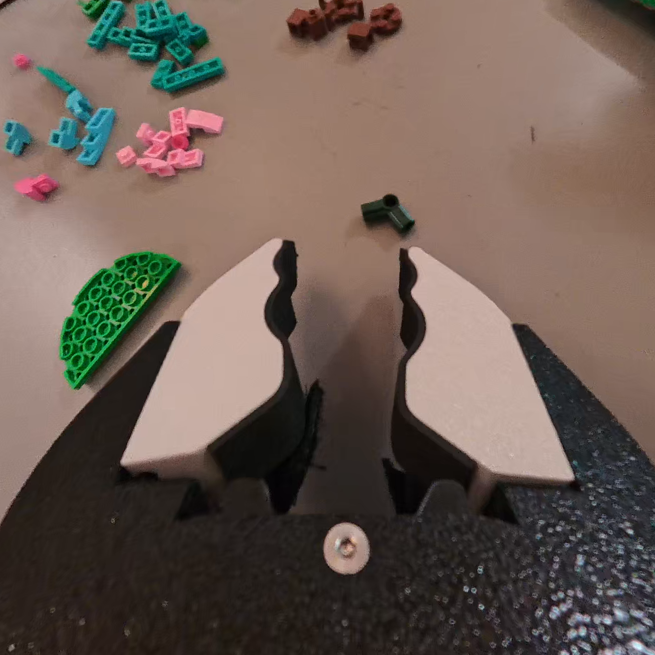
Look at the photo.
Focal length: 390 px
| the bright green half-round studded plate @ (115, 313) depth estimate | 17 centimetres |
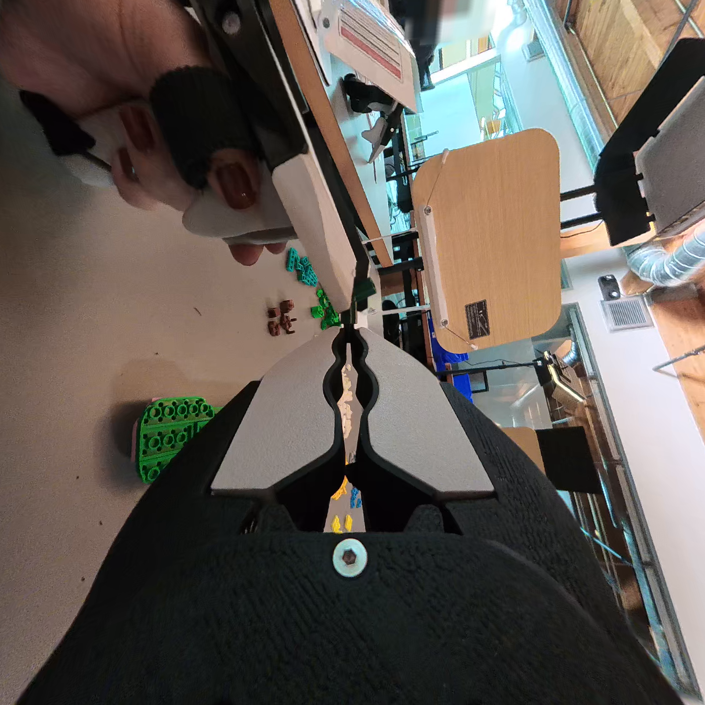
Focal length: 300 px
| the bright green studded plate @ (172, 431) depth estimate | 17 centimetres |
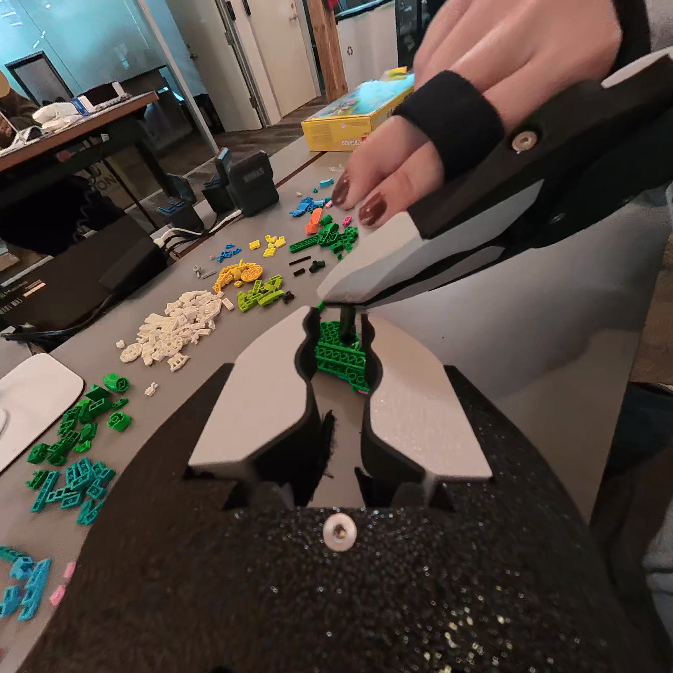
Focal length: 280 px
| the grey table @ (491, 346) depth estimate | 24 centimetres |
